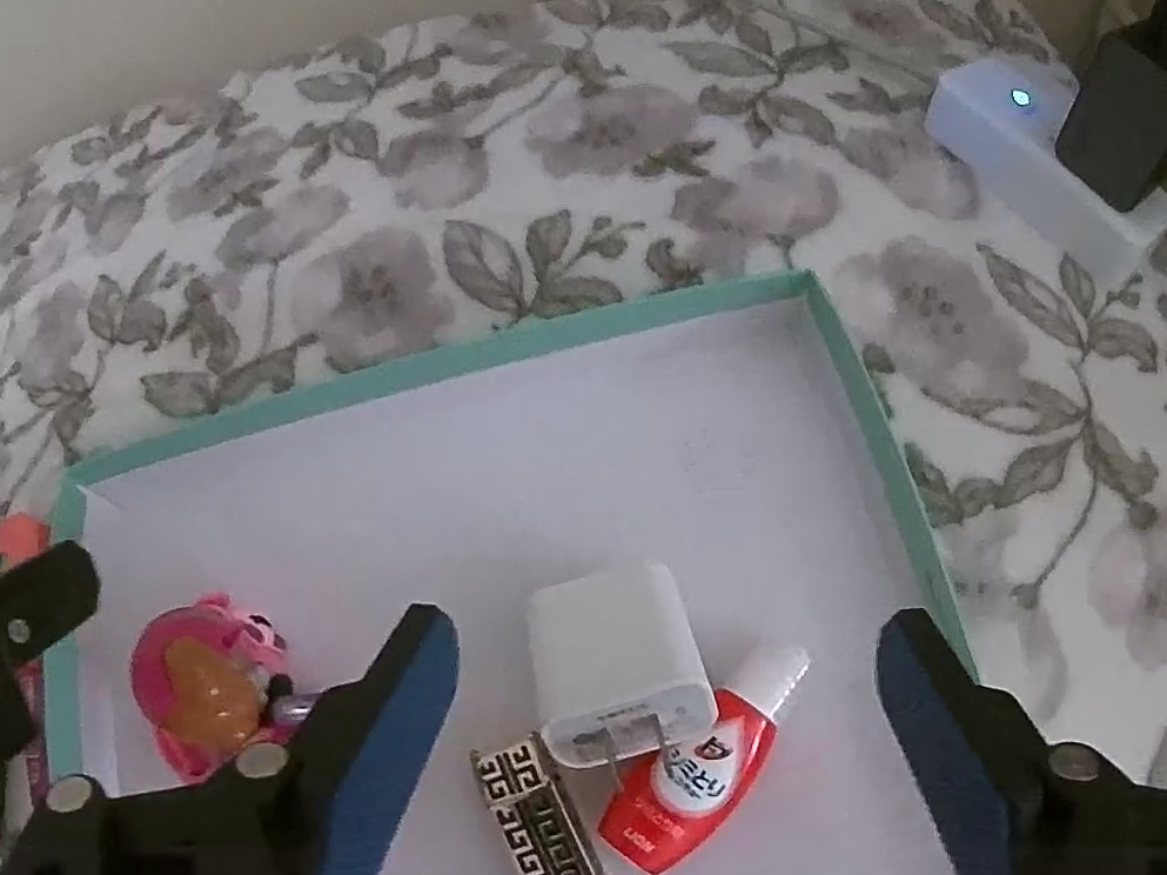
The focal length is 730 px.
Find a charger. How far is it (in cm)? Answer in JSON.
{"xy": [618, 668], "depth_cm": 16.2}
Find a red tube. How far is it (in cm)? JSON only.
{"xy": [677, 795], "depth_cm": 16.4}
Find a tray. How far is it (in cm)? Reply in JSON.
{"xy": [709, 428], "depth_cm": 23.1}
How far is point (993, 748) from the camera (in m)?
0.071
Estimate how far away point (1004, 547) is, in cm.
20.9
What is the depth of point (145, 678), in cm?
14.8
